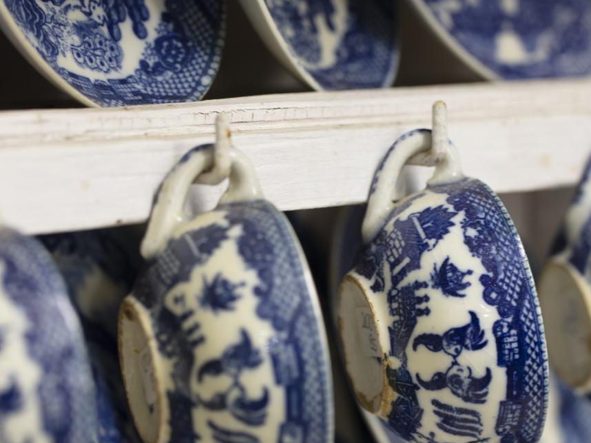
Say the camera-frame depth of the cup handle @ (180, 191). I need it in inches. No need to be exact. around 28 inches
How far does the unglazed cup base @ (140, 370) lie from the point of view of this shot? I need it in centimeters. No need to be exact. around 72 centimeters
